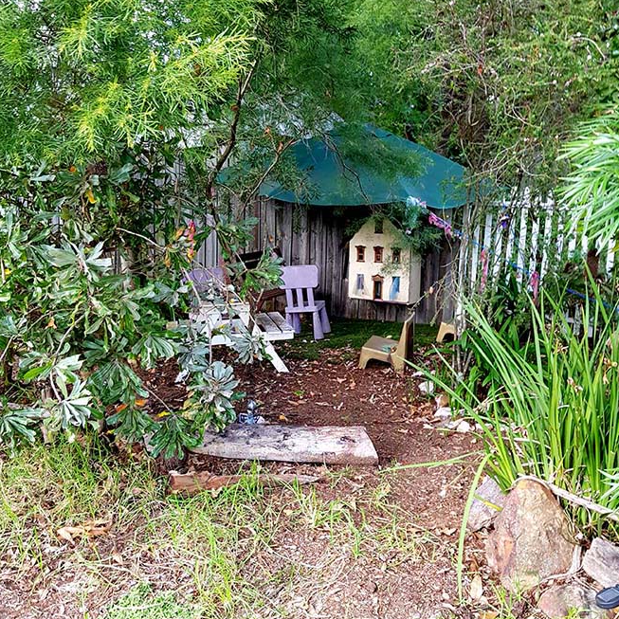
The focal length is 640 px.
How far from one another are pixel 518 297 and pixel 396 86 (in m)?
1.38

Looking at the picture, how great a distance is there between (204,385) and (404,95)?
3078mm

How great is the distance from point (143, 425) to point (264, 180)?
2.06 m

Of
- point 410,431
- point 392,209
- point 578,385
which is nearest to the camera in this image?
point 578,385

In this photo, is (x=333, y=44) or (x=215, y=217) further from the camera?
(x=333, y=44)

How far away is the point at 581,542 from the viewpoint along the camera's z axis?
211 cm

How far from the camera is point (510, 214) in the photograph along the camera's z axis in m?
3.44

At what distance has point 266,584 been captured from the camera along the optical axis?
6.96 feet

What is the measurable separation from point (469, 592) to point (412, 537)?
30cm

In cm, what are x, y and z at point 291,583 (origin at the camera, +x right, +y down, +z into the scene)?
(-6, 91, 213)

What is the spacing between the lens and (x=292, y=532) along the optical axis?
2.38 meters

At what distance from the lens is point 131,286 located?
2606mm

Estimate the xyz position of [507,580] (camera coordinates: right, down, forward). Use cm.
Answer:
(64, 88, 208)

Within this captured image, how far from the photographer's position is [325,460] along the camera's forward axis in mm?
2832

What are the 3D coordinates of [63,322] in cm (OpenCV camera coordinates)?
(-89, 5, 231)

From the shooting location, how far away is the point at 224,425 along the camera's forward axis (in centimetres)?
254

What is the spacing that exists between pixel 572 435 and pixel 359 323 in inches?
142

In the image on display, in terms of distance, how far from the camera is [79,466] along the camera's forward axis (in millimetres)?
2713

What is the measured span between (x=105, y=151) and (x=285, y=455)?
4.92 ft

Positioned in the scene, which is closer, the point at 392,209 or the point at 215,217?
the point at 215,217

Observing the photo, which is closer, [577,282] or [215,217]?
[215,217]

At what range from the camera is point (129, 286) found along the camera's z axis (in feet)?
8.21

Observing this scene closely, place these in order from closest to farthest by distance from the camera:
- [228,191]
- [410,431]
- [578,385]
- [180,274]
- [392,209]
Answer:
[578,385] → [180,274] → [410,431] → [228,191] → [392,209]
